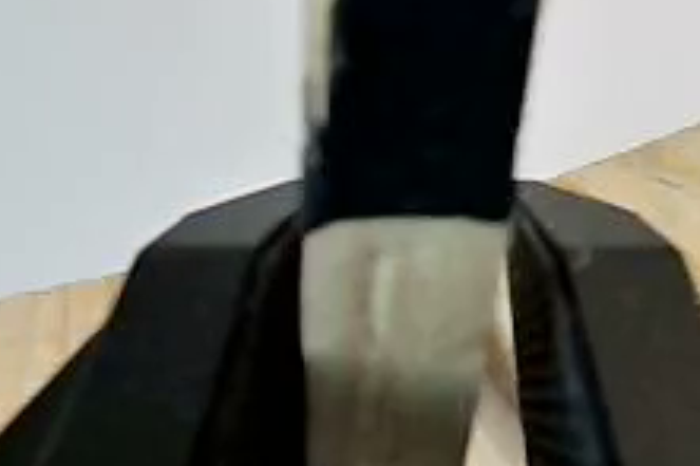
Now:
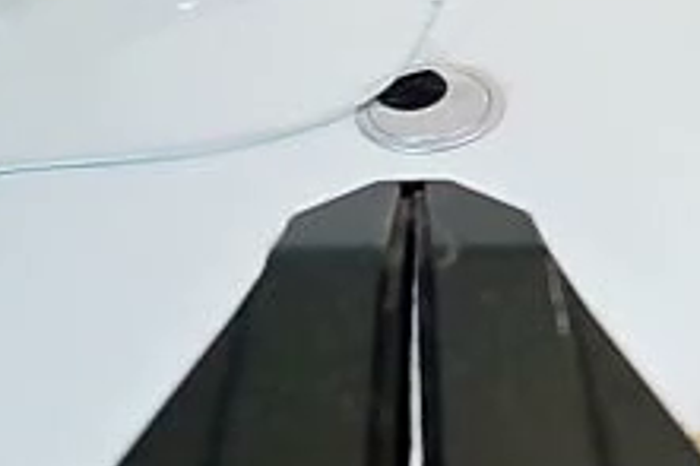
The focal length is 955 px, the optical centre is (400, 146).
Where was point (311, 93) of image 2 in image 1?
out of view
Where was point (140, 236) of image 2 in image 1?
out of view
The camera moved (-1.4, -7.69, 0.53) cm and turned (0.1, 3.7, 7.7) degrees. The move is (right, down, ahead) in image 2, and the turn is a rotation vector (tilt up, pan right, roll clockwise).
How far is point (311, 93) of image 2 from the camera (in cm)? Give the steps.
Same point in image 1: out of view, so can't triangulate
Depth by eye ≈ 37.0 cm
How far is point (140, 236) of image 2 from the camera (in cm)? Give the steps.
Same point in image 1: out of view, so can't triangulate
Depth by eye ≈ 31.5 cm
